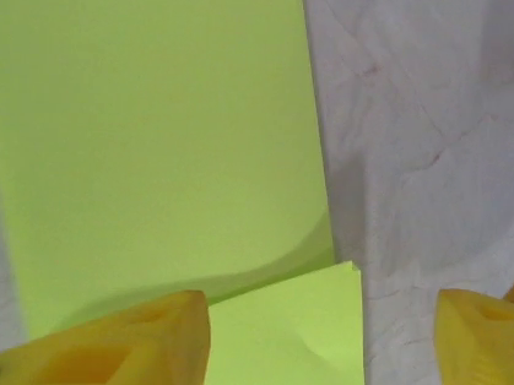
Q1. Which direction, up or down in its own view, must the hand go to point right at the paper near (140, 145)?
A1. up

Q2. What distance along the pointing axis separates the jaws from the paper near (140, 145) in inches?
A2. approximately 1.9 inches

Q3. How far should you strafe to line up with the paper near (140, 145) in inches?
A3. 1.9 inches to the left

